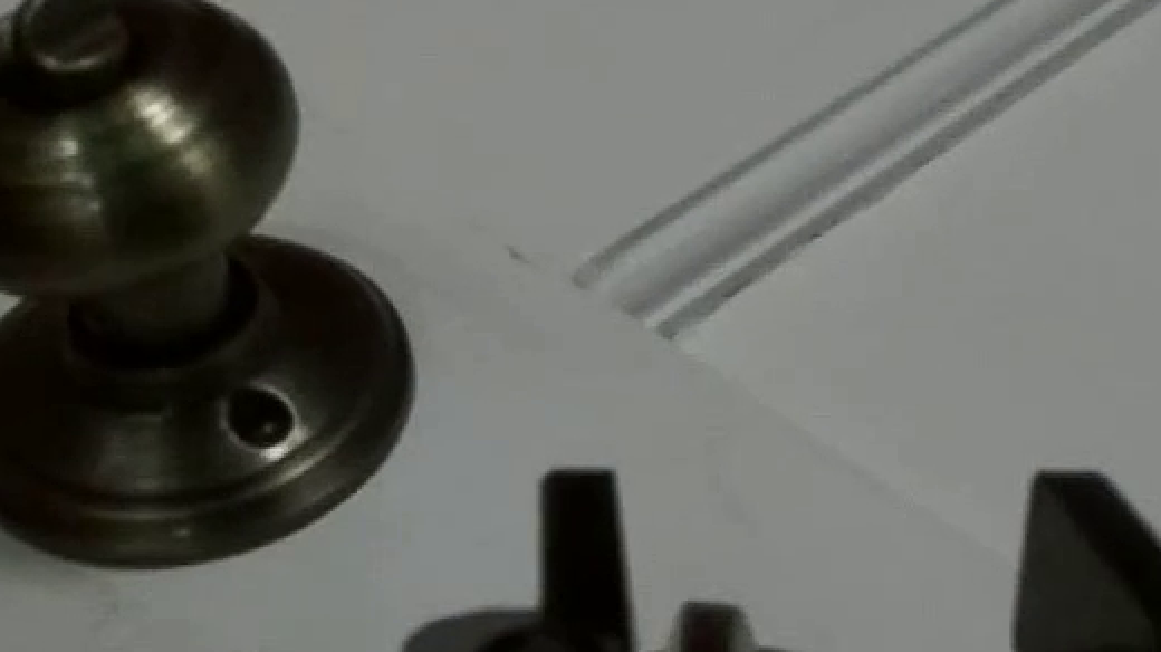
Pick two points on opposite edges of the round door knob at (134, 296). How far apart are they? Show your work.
Actual size ≈ 7.7 cm
Endpoints: (8, 15), (247, 547)
Size in pixels = √((247 − 8)² + (547 − 15)²) = 583 px
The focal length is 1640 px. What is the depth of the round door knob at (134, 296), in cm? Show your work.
Depth = focal length × actual size ÷ size in pixels = 1640 × 7.7 ÷ 583 = 21.7 cm
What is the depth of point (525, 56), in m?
0.318
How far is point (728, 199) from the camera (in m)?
0.288
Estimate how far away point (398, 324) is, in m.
0.256
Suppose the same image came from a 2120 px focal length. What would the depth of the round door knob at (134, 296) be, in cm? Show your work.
Depth = focal length × actual size ÷ size in pixels = 2120 × 7.7 ÷ 583 = 28.0 cm
